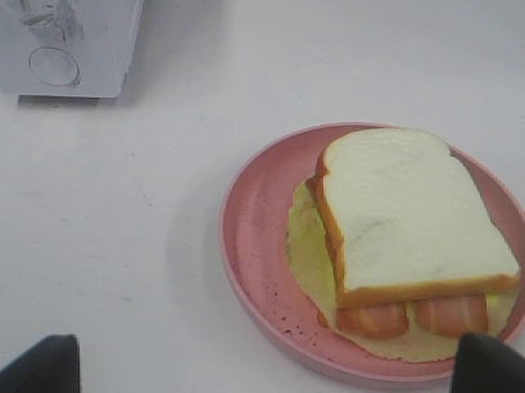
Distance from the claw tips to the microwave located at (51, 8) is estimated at 0.383 m.
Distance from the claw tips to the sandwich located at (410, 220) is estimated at 0.291 m.
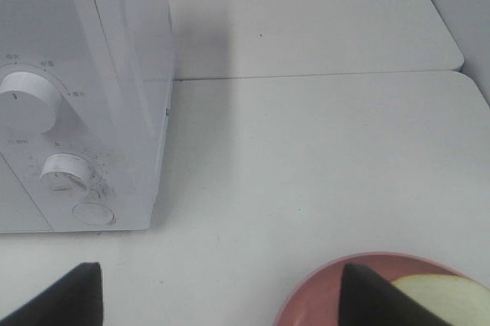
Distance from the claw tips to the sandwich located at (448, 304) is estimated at 0.251 m.
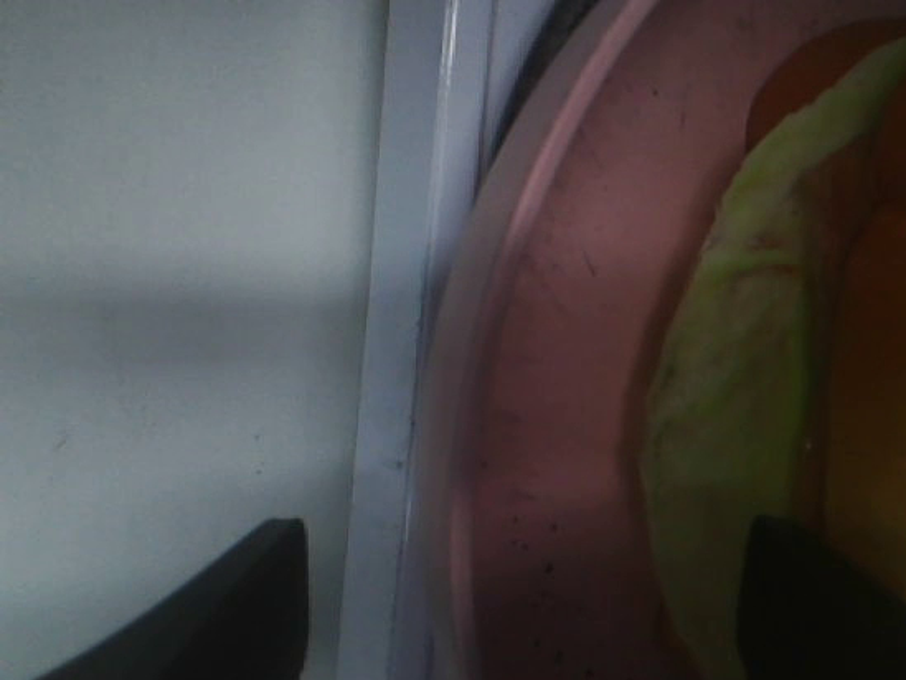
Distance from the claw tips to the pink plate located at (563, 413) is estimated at 0.037 m.
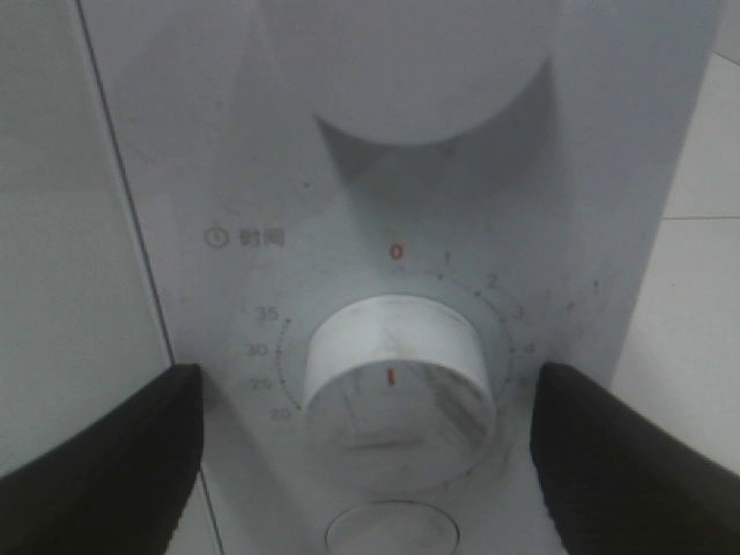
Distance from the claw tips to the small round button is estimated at 0.053 m.
